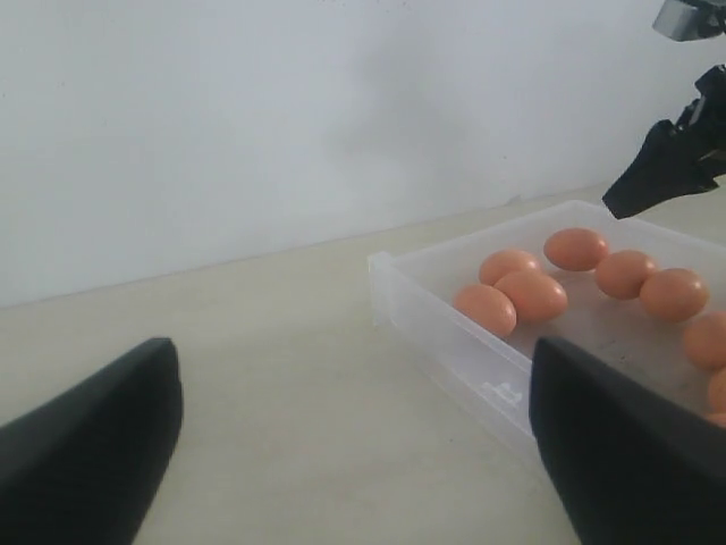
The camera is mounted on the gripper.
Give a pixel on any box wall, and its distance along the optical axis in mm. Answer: (454,340), 399 mm
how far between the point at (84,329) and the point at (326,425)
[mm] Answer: ~311 mm.
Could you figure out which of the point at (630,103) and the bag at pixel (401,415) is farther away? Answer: Not found.
